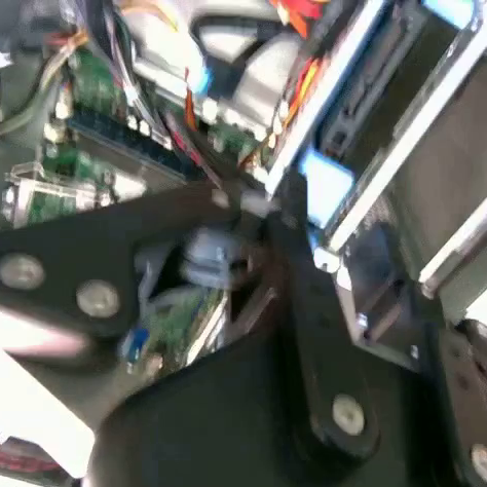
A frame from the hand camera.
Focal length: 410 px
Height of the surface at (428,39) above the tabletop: 15.0 centimeters
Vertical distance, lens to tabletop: 31.2 centimeters
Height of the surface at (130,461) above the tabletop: 28.3 centimeters
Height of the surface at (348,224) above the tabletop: 15.0 centimeters
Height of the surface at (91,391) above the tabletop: 26.9 centimeters
